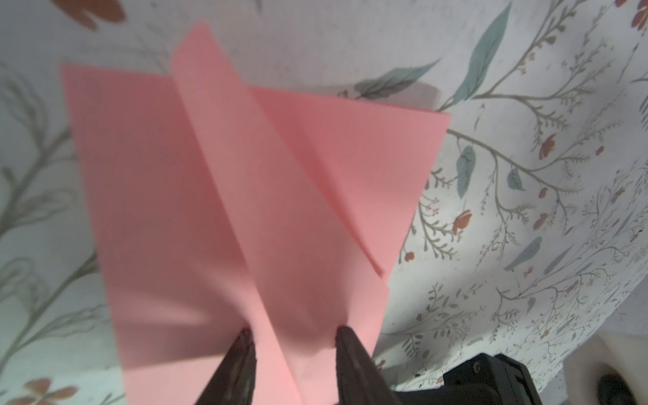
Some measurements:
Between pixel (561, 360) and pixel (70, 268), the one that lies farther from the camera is pixel (561, 360).
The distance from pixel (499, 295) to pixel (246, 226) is 0.200 meters.
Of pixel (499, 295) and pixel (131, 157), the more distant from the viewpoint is pixel (499, 295).
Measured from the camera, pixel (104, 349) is 0.069 meters away.
